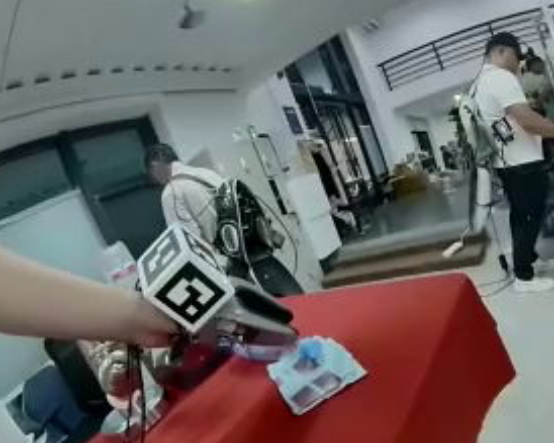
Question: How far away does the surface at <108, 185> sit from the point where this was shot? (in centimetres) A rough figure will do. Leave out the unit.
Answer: 333

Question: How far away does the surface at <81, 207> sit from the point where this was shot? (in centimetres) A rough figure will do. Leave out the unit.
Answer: 308

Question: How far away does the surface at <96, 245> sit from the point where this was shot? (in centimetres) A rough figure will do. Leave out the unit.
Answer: 305

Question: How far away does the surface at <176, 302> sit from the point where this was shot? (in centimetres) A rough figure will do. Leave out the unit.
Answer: 29

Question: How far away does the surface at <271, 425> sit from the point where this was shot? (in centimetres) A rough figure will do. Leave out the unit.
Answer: 32

